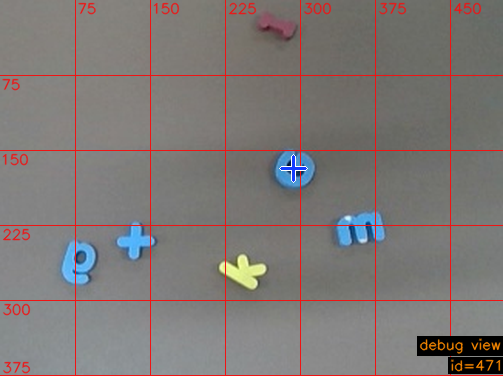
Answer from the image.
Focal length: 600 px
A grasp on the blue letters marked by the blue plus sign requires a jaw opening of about 3.4 cm.
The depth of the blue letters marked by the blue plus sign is 50.1 cm.
